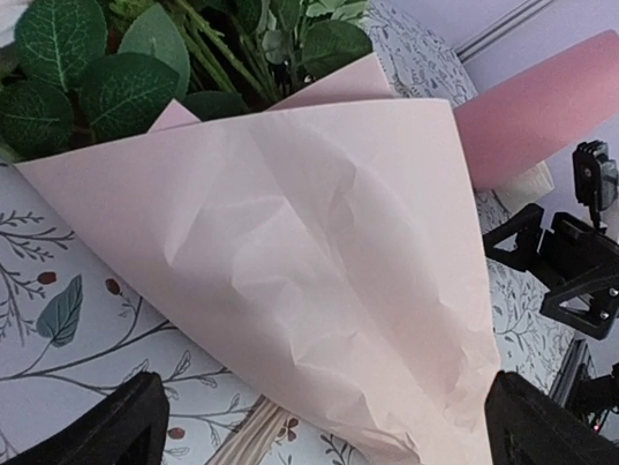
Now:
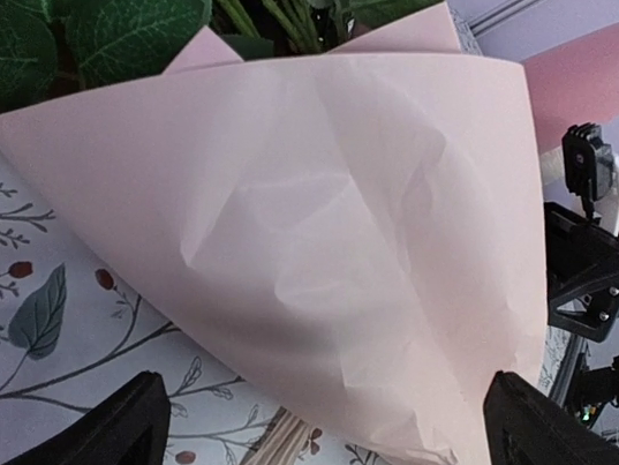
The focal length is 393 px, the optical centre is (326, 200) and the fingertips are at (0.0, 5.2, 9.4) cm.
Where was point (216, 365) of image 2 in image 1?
[203, 357]
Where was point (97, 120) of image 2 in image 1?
[101, 165]
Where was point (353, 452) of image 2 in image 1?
[328, 443]
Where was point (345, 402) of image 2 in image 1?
[299, 382]
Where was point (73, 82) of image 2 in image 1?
[86, 135]
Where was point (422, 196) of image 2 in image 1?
[344, 212]
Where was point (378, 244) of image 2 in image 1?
[313, 249]
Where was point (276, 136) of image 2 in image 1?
[226, 172]
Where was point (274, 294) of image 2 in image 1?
[232, 286]
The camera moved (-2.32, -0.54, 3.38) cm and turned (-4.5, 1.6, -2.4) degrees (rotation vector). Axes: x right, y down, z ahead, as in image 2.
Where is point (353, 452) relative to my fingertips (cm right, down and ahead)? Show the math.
Same point in image 1: (328, 443)
Lens distortion: large, but it has little effect on this depth
Without the rotation = (328, 443) rotated by (4.5, -1.6, 2.4) degrees = (308, 402)
Parallax in y = 402 - 452 = -50 px
Pixels from centre = 402 - 200 = 202 px
Depth = (focal length * move down - pixels from centre * move ahead) / parallax = (393 * (-0.54) - 202 * 3.38) / (-50) = (-212.22 - 682.76) / (-50) = -894.98 / (-50) = 17.9 cm
Right of the camera ~ 1.4 cm
Down from the camera ~ 13.4 cm
Offset = (right, down, depth) - fingertips = (1.4, 13.4, 17.9) - (0.0, 5.2, 9.4) = (1.4, 8.2, 8.5) cm
Between the fingers? no
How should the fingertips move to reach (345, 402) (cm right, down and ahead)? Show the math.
Same point in image 1: (299, 382)
Lens distortion: large, but it has little effect on this depth
Without the rotation = (299, 382) rotated by (4.5, -1.6, 2.4) degrees = (282, 345)
Parallax in x = 282 - 345 = -63 px
Pixels from centre = 282 - 326 = -44 px
Depth = (focal length * move right - pixels from centre * move ahead) / parallax = (393 * (-2.32) - (-44) * 3.38) / (-63) = (-911.76 - (-148.72)) / (-63) = -763.04 / (-63) = 12.1 cm
Right of the camera ~ 0.6 cm
Down from the camera ~ 6.8 cm
Offset = (right, down, depth) - fingertips = (0.6, 6.8, 12.1) - (0.0, 5.2, 9.4) = (0.6, 1.6, 2.7) cm
Between the fingers? no
